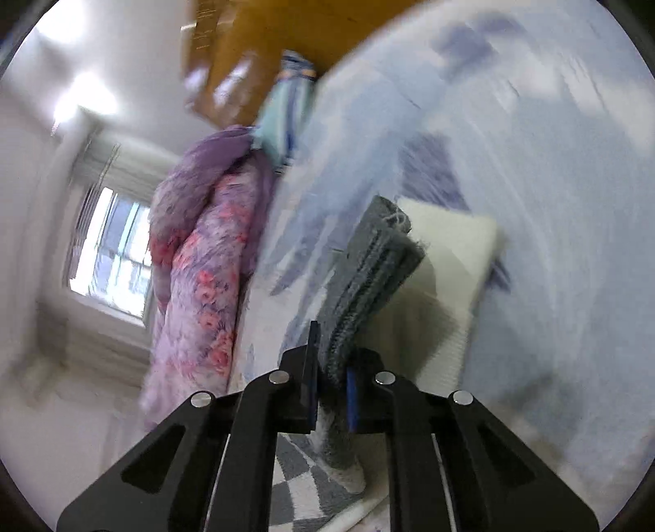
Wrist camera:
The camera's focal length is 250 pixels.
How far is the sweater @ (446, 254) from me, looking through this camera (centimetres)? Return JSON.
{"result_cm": 16.1}

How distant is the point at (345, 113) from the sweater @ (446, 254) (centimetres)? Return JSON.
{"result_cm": 39.8}

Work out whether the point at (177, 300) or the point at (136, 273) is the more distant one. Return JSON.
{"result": "point at (136, 273)"}

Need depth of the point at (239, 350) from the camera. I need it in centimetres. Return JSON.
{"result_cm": 48.2}

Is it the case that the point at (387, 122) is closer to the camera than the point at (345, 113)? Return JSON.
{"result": true}

